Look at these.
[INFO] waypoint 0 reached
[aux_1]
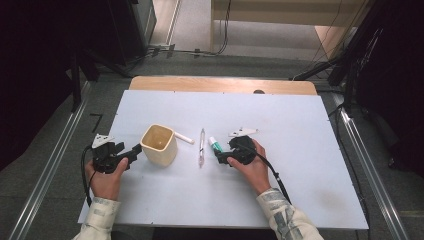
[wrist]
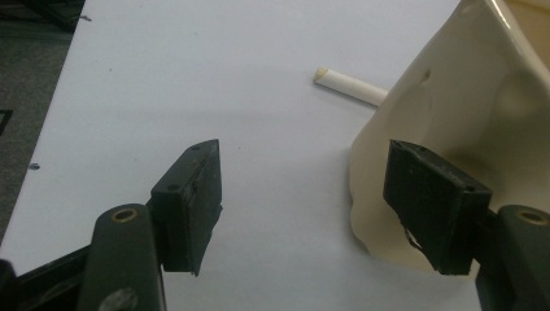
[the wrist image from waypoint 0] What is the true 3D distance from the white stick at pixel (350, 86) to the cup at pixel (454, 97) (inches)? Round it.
About 5 in.
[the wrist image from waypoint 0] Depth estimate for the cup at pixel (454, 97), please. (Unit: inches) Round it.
About 4 in.
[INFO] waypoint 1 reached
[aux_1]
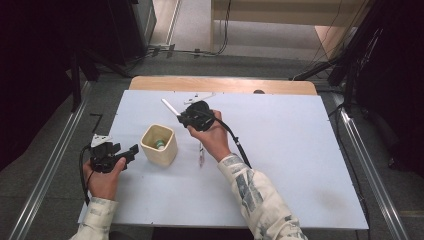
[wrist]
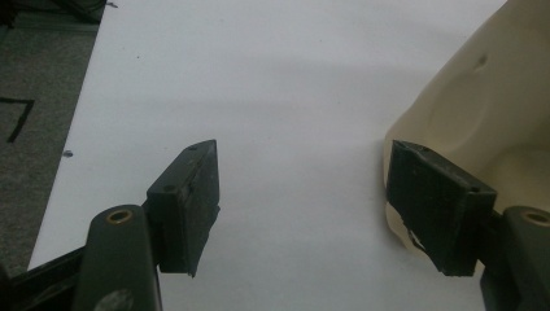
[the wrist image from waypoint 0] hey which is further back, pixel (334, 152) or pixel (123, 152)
Pixel (334, 152).
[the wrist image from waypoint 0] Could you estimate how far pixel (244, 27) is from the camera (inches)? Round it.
About 9 in.
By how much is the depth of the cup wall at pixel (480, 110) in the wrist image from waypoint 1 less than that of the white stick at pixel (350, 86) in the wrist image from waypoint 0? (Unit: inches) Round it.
4 in.
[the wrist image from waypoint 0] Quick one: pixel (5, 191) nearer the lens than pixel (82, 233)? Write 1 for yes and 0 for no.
0
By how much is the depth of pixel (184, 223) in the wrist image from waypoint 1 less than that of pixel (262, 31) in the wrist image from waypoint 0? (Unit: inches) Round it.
7 in.
